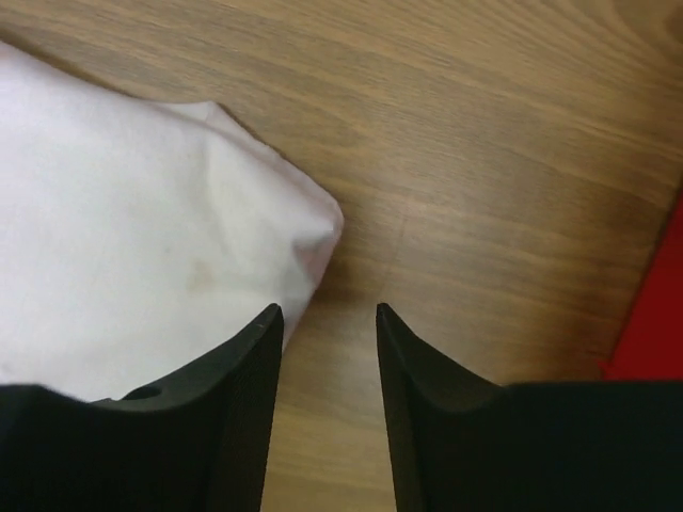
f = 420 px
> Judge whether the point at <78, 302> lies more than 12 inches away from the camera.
No
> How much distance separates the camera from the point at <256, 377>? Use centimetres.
10 centimetres
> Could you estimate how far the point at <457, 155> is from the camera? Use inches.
7 inches
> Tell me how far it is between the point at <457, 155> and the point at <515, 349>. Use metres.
0.09 metres
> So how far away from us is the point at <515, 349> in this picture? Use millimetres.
187 millimetres
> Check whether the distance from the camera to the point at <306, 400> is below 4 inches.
No
